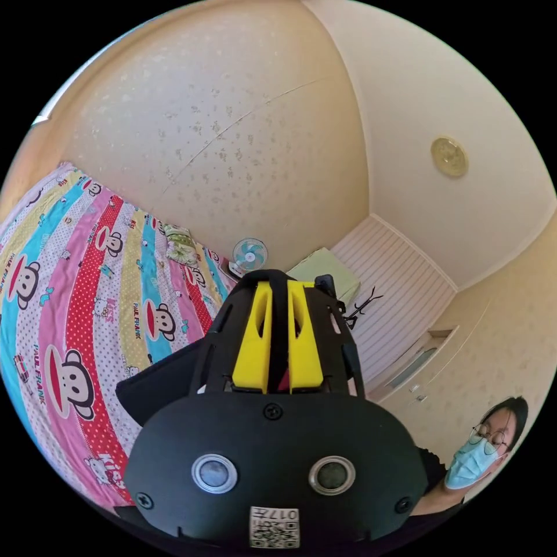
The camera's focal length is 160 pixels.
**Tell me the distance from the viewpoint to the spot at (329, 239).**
It's 271 cm away.

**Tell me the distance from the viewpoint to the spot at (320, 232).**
It's 244 cm away.

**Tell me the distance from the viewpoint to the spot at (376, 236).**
It's 256 cm away.

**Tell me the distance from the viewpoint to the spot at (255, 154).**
It's 120 cm away.

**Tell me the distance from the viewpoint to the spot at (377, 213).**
It's 254 cm away.

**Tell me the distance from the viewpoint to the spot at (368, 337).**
It's 225 cm away.

